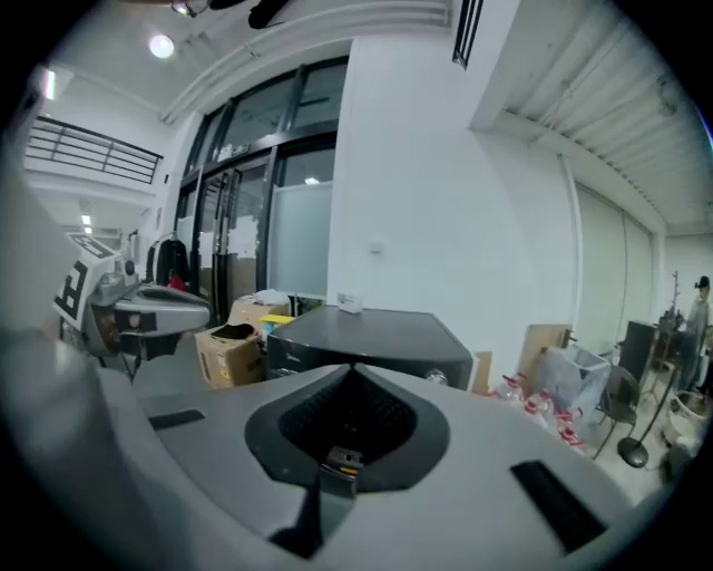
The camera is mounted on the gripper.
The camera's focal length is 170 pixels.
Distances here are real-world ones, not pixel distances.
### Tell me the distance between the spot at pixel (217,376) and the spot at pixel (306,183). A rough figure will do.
I get 2.1 m.

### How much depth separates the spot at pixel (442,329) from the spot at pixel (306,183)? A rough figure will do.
1.2 m, approximately.

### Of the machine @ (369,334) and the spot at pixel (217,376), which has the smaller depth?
That would be the machine @ (369,334).

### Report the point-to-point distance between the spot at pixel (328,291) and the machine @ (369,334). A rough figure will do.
Around 0.9 m, point to point.

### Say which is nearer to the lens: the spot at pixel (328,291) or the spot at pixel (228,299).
The spot at pixel (328,291) sits closer.

